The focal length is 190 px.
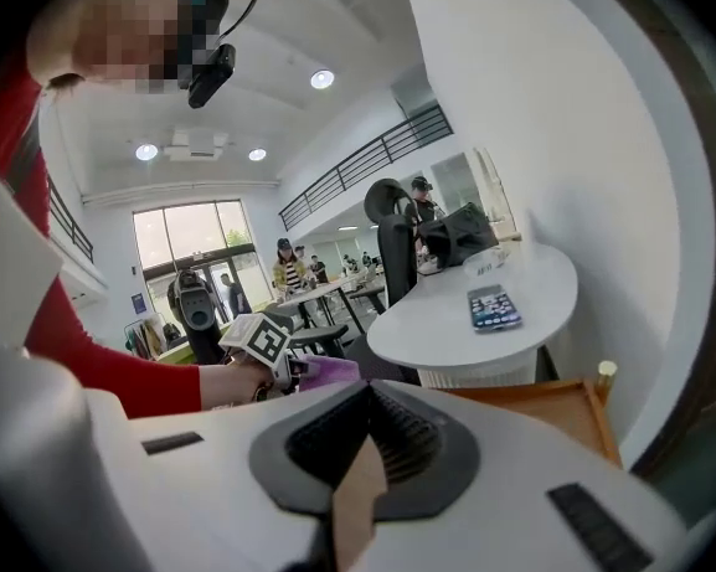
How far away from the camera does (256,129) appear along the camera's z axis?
3493 millimetres

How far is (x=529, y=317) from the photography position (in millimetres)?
202

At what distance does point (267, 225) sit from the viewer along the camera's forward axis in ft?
17.190

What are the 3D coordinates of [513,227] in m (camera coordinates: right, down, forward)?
(1.053, -0.410, 1.020)

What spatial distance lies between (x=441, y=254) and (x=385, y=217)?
0.339m

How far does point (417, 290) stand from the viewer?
1.850 feet

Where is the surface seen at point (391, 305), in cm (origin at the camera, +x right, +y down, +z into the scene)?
(10.0, 5.9, 55.0)

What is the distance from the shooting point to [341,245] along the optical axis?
5821mm

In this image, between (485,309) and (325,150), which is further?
(325,150)

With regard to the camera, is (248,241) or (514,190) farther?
(248,241)

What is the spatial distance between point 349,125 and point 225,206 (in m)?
3.917

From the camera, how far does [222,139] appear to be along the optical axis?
10.357ft

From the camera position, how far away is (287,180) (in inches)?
199.34

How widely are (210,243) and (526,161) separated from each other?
5.862m

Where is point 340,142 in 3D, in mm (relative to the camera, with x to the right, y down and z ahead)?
(-462, -3447, 3890)

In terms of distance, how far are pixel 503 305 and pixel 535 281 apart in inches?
5.55

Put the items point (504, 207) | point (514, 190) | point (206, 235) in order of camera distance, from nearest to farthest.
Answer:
1. point (514, 190)
2. point (504, 207)
3. point (206, 235)

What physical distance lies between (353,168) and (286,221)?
2725 mm

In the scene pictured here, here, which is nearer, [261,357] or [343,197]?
[261,357]

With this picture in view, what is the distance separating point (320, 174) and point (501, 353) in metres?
5.301

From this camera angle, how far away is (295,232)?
544.9cm

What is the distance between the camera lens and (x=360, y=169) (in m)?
3.893

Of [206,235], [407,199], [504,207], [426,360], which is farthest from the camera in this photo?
[206,235]
